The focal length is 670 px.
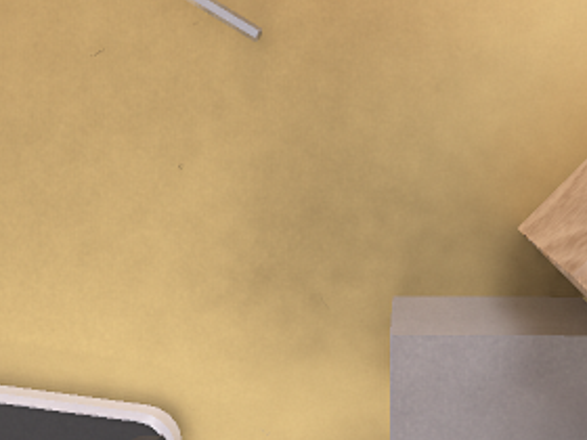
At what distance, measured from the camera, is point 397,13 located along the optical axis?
0.531 feet

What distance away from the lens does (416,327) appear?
0.14m

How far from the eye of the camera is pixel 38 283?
0.607 ft

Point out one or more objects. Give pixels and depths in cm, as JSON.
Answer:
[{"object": "block", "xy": [499, 376], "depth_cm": 13.3}]

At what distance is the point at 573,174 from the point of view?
0.510ft

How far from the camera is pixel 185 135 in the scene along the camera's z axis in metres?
0.17

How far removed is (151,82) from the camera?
0.569 feet

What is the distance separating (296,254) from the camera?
0.17m
